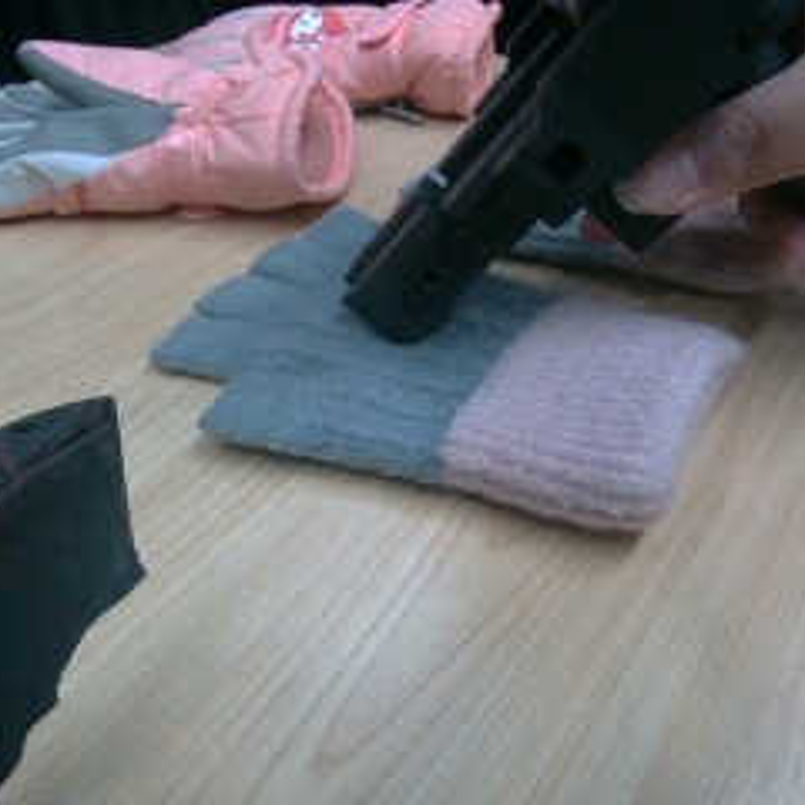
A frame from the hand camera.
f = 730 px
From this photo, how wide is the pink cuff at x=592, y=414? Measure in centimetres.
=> 5.2 cm
